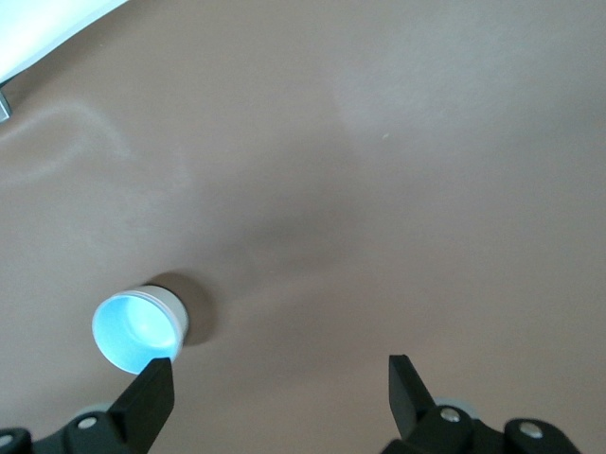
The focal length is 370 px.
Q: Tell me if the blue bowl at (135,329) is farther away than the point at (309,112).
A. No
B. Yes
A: B. Yes
